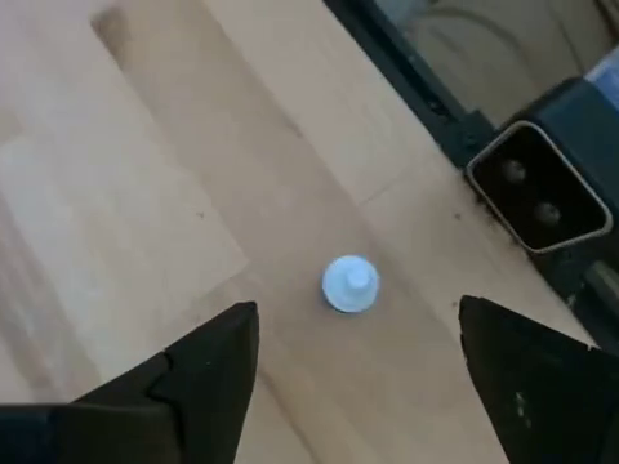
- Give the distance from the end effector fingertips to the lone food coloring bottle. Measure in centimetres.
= 1.1
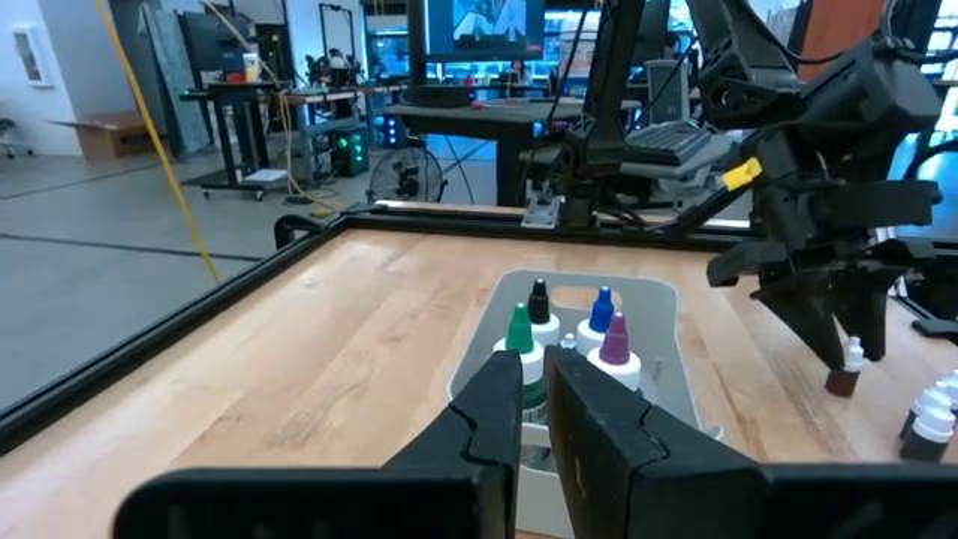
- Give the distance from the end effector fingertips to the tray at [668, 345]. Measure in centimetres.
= 29.2
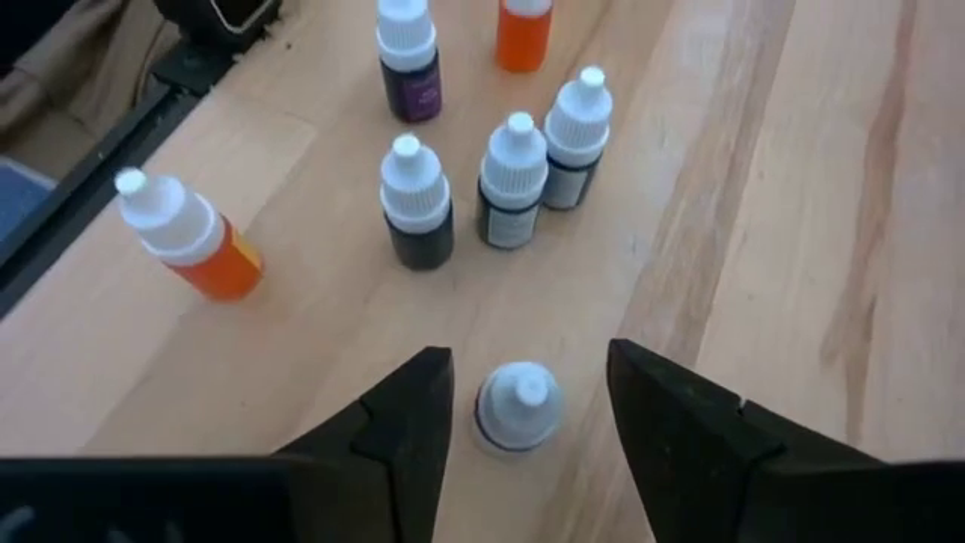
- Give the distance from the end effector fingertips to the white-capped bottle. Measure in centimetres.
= 1.7
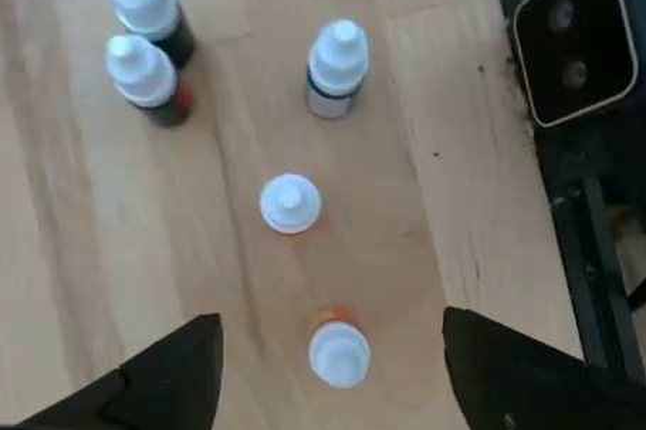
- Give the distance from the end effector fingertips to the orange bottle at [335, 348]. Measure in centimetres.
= 1.9
